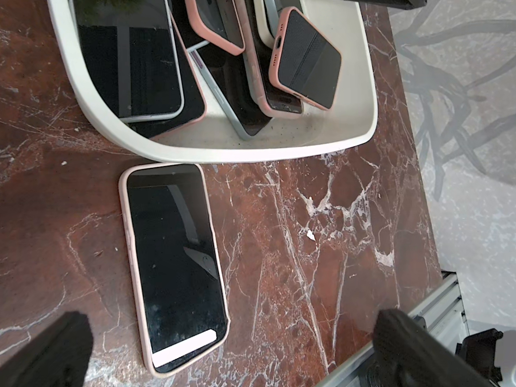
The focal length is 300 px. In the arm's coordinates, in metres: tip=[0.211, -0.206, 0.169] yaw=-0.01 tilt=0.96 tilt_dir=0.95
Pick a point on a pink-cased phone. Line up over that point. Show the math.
Pink-cased phone: at (142, 323)
Going straight down, the gripper lands at: (91, 282)
Error right in the image ~ 0.036 m
Error up in the image ~ -0.029 m
Image right, in the arm's axes = (cos(yaw), sin(yaw)) = (cos(-0.01), sin(-0.01)) = (1.000, -0.010)
Image up, in the arm's axes = (-sin(yaw), cos(yaw)) = (0.010, 1.000)
Move = error right * image right + error up * image up = 0.036 * (1.000, -0.010) + (-0.029) * (0.010, 1.000) = (0.036, -0.029) m
New position = tip + move = (0.211, -0.206) + (0.036, -0.029) = (0.247, -0.235) m
Distance to move = sqrt(0.036**2 + (-0.029)**2) = 0.046 m
Already lined up (within 0.02 m)? 0.046 >= 0.02, so no
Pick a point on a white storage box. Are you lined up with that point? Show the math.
White storage box: at (335, 15)
Going straight down, the gripper lands at: (91, 282)
Error right in the image ~ 0.261 m
Error up in the image ~ 0.302 m
Image right, in the arm's axes = (cos(yaw), sin(yaw)) = (cos(-0.01), sin(-0.01)) = (1.000, -0.010)
Image up, in the arm's axes = (-sin(yaw), cos(yaw)) = (0.010, 1.000)
Move = error right * image right + error up * image up = 0.261 * (1.000, -0.010) + 0.302 * (0.010, 1.000) = (0.264, 0.299) m
New position = tip + move = (0.211, -0.206) + (0.264, 0.299) = (0.475, 0.093) m
Distance to move = sqrt(0.264**2 + 0.299**2) = 0.399 m
Lined up (within 0.02 m)? 0.399 >= 0.02, so no
